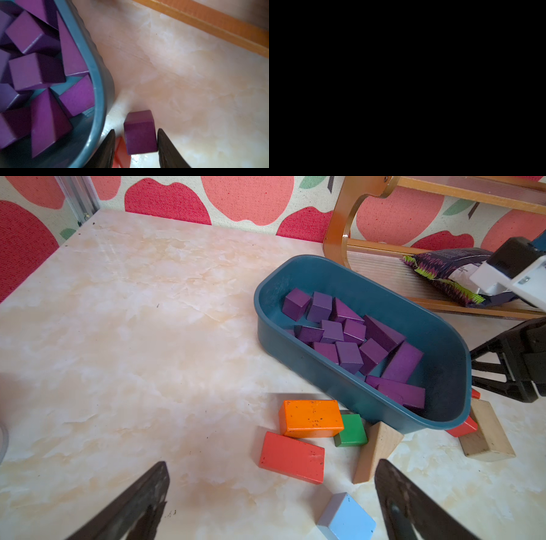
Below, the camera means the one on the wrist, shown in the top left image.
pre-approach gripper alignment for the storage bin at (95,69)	0.9in left / 2.8in up
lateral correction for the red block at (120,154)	left
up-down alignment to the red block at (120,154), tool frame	0.7in down
